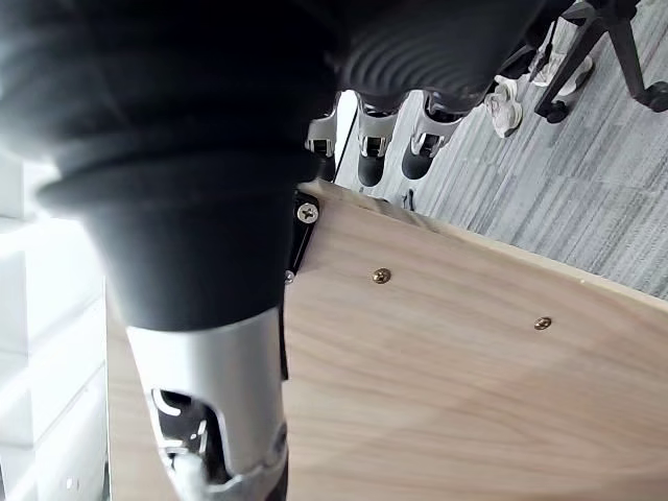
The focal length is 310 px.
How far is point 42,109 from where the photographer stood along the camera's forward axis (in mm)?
50

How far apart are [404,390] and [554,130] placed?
4.046ft

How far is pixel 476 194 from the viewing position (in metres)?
1.371

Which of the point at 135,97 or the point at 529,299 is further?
the point at 529,299

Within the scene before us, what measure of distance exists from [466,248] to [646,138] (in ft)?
3.381

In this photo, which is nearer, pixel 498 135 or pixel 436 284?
pixel 436 284

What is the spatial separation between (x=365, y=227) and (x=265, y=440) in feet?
0.362

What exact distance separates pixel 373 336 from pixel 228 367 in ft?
0.500

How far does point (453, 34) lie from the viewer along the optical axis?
0.071m

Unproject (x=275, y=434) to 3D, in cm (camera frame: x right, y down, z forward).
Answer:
(-1.3, 4.5, 8.2)

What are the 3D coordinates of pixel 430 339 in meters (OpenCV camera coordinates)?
(0.072, 0.052, 0.215)

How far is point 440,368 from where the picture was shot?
0.749 ft

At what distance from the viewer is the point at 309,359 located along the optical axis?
0.203 m

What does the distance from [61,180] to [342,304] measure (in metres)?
0.159

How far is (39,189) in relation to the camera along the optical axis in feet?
0.182

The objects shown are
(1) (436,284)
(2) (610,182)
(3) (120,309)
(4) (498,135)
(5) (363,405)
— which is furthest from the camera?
(4) (498,135)

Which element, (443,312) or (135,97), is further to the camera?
(443,312)

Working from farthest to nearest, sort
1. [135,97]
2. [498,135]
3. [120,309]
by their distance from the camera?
[498,135], [120,309], [135,97]

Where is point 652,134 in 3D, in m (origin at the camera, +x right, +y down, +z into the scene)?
(0.844, -0.335, 0.781)

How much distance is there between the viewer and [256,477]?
0.247 feet

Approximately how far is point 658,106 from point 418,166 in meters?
1.035

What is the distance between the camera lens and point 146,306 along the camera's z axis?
6.1cm

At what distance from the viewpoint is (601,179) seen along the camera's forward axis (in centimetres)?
88.8
